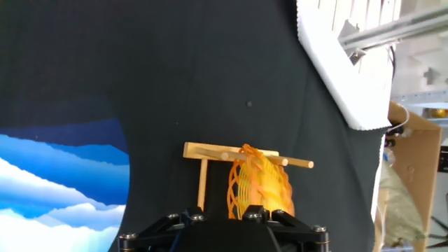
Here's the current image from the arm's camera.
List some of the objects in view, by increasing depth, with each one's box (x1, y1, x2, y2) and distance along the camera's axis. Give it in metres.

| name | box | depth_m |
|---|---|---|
| wooden rack | [183, 142, 314, 211] | 0.411 |
| metal pole | [339, 6, 448, 51] | 0.452 |
| cardboard box | [388, 102, 442, 252] | 1.766 |
| clear plastic bag | [384, 148, 396, 167] | 1.836 |

